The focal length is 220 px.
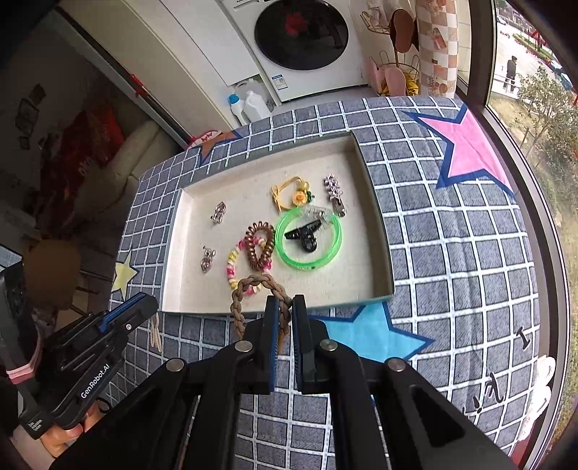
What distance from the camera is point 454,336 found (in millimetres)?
160

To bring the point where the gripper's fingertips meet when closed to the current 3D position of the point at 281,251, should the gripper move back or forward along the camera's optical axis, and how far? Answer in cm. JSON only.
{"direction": "forward", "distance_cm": 11.9}

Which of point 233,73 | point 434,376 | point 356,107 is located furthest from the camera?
point 233,73

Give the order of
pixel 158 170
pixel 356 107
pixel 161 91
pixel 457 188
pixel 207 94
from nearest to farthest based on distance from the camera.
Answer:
pixel 457 188 < pixel 356 107 < pixel 158 170 < pixel 161 91 < pixel 207 94

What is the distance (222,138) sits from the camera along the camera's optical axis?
0.399 meters

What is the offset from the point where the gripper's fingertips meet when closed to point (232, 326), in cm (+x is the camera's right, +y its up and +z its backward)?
(-6.3, -6.2, -12.8)

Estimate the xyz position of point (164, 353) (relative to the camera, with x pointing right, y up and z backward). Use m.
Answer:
(-0.186, -0.166, -0.284)

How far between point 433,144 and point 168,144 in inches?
56.50

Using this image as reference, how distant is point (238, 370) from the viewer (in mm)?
68

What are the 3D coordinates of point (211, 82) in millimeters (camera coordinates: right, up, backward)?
(-404, 924, -951)

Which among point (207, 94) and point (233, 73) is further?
point (233, 73)

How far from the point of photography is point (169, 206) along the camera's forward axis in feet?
1.303

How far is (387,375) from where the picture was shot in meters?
0.060

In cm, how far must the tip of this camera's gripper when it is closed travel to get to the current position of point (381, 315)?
12.5

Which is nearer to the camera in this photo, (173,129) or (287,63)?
(287,63)

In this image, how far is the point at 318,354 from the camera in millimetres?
75

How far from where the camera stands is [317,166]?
29.1 cm

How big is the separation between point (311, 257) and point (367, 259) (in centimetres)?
6.2

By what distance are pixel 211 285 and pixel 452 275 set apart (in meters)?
0.293

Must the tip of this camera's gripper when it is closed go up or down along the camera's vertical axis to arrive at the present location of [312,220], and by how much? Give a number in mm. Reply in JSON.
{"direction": "up", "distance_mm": 68}

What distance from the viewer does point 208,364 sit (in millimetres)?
70

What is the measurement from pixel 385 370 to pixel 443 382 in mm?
177

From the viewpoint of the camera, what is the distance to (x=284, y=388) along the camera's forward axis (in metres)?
0.208

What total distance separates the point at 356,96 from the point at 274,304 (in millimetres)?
1407

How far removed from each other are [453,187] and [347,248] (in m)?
0.162

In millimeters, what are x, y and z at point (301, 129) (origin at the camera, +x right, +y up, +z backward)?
(31, 194, -331)

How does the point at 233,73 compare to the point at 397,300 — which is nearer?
the point at 397,300
